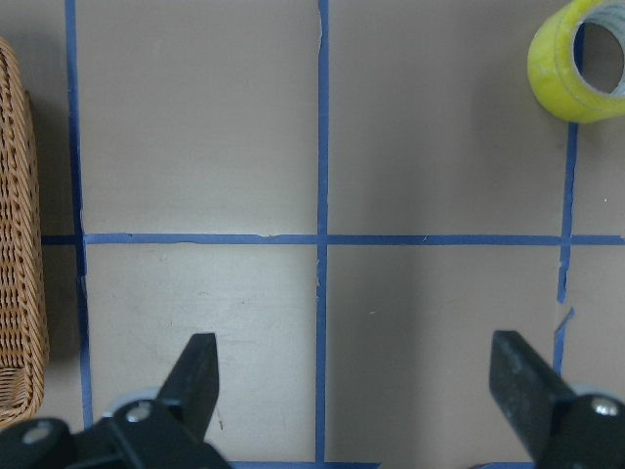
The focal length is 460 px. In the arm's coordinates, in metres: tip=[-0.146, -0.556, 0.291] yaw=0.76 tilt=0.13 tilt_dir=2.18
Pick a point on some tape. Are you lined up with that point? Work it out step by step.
Tape: at (561, 88)
Going straight down, the gripper lands at: (333, 248)
Gap right in the image ~ 0.195 m
Gap up in the image ~ 0.140 m
Image right, in the arm's axes = (cos(yaw), sin(yaw)) = (cos(0.76), sin(0.76)) = (0.725, 0.689)
Image up, in the arm's axes = (-sin(yaw), cos(yaw)) = (-0.689, 0.725)
Move = gap right * image right + gap up * image up = 0.195 * (0.725, 0.689) + 0.140 * (-0.689, 0.725) = (0.045, 0.236) m
Goal = tip + move = (-0.146, -0.556) + (0.045, 0.236) = (-0.101, -0.320) m
Distance to move = sqrt(0.045**2 + 0.236**2) = 0.240 m
Lined up (within 0.02 m)? 0.240 >= 0.02, so no
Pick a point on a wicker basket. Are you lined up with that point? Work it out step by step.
Wicker basket: at (22, 312)
Going straight down, the gripper lands at: (333, 248)
Gap right in the image ~ -0.270 m
Gap up in the image ~ -0.044 m
Image right, in the arm's axes = (cos(yaw), sin(yaw)) = (cos(0.76), sin(0.76)) = (0.725, 0.689)
Image up, in the arm's axes = (-sin(yaw), cos(yaw)) = (-0.689, 0.725)
Move = gap right * image right + gap up * image up = -0.270 * (0.725, 0.689) + (-0.044) * (-0.689, 0.725) = (-0.165, -0.218) m
Goal = tip + move = (-0.146, -0.556) + (-0.165, -0.218) = (-0.311, -0.774) m
Distance to move = sqrt((-0.165)**2 + (-0.218)**2) = 0.273 m
Lined up (within 0.02 m)? 0.273 >= 0.02, so no
